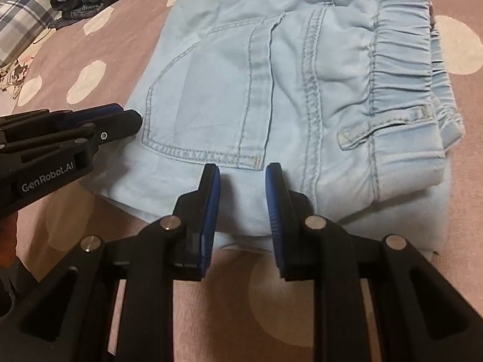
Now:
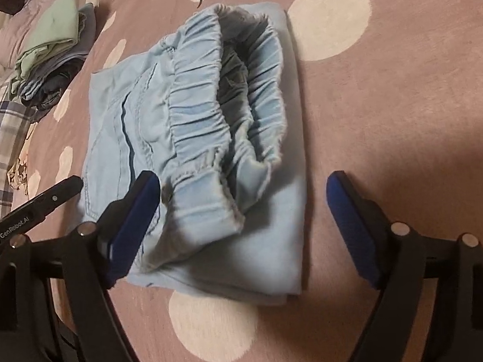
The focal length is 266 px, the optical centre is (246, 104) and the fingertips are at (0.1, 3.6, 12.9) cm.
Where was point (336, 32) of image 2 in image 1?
[462, 59]
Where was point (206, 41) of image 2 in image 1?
[418, 17]
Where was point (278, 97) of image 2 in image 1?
[449, 85]
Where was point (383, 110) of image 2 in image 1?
out of view
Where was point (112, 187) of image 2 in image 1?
[226, 121]
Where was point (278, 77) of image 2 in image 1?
[445, 70]
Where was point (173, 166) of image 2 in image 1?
[361, 112]
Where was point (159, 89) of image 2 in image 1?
[356, 34]
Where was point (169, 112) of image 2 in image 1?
[372, 58]
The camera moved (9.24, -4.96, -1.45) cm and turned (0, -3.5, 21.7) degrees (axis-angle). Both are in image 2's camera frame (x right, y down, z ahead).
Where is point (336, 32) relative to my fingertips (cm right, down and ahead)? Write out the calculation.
Same point in image 1: (462, 59)
Lens distortion: too large to triangulate
Estimated depth ≈ 15.5 cm
Right of the camera ≈ 5.7 cm
Down from the camera ≈ -4.5 cm
From the fingertips = (right, down, depth) - fingertips = (5.7, -4.5, 15.5) - (0.1, 3.6, 12.9) = (5.6, -8.1, 2.6) cm
Between the fingers? no
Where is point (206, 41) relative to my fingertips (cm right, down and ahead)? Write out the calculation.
Same point in image 1: (418, 17)
Lens distortion: too large to triangulate
Estimated depth ≈ 12.4 cm
Right of the camera = (x - centre x) × depth / focal length = (206 - 246) × 12.4 / 266 = -1.9 cm
Down from the camera = (y - centre y) × depth / focal length = (41 - 104) × 12.4 / 266 = -2.9 cm
From the fingertips = (right, down, depth) - fingertips = (-1.9, -2.9, 12.4) - (0.1, 3.6, 12.9) = (-2.0, -6.5, -0.5) cm
Between the fingers? no
